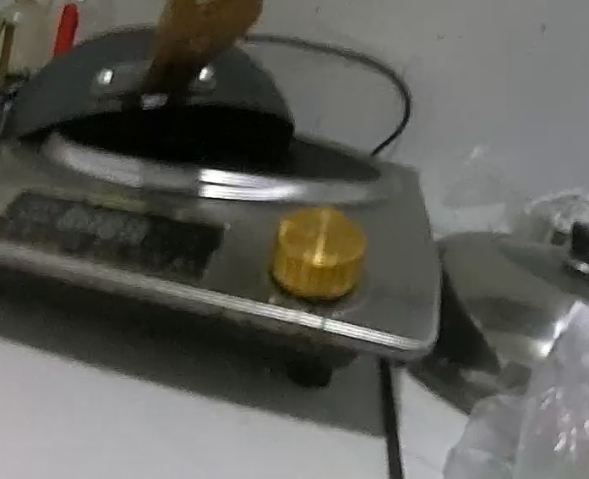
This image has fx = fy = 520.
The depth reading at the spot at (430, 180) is 63cm.
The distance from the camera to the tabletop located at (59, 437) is 20cm.
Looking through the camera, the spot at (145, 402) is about 23cm away.
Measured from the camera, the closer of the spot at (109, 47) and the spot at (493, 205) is the spot at (109, 47).
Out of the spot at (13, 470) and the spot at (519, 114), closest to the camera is the spot at (13, 470).
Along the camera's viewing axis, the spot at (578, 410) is 16cm out.
